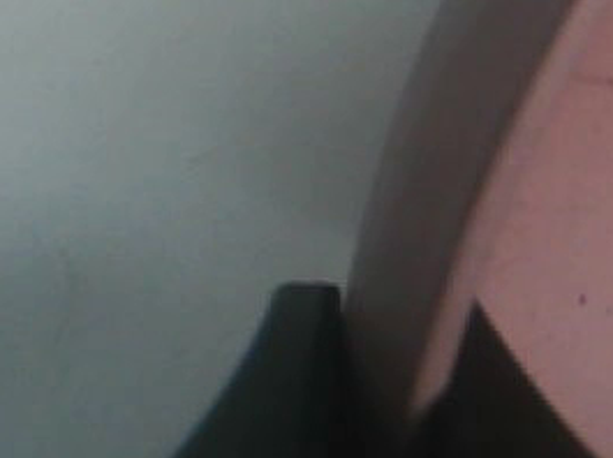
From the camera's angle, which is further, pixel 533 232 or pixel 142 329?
pixel 142 329

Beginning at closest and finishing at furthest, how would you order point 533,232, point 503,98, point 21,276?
point 503,98 < point 533,232 < point 21,276

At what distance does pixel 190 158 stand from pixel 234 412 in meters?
0.154

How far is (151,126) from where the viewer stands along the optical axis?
23.5cm

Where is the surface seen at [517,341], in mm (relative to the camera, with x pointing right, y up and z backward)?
(22, -12, -122)

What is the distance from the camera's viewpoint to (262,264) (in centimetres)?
26.2

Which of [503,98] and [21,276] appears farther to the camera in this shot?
[21,276]

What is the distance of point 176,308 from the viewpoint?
255mm

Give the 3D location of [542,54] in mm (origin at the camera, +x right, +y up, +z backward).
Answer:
(17, 12, -80)

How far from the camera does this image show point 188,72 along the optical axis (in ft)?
0.769

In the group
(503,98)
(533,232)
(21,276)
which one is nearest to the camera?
(503,98)

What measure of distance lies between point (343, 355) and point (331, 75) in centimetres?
15.6

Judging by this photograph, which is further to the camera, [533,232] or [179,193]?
[179,193]

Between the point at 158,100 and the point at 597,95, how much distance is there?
131 millimetres

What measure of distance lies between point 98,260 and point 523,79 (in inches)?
6.68

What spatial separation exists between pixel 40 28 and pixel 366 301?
5.34 inches

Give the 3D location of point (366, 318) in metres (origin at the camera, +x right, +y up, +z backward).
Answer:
(0.005, -0.007, -0.099)

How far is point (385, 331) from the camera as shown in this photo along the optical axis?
0.096m

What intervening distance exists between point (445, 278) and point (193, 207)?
0.163m

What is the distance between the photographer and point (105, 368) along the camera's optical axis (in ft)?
0.822

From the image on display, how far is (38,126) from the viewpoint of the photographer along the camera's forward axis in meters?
0.222

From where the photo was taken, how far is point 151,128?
235mm

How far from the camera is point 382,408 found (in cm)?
9.6
